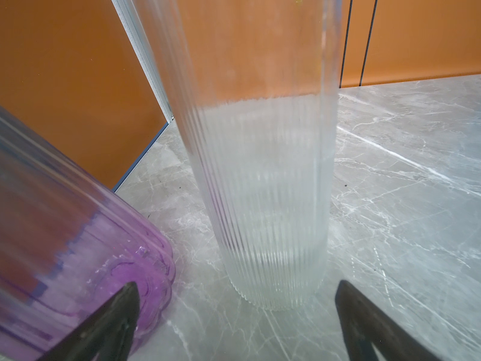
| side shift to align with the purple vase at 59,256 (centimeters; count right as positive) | -9.4 |
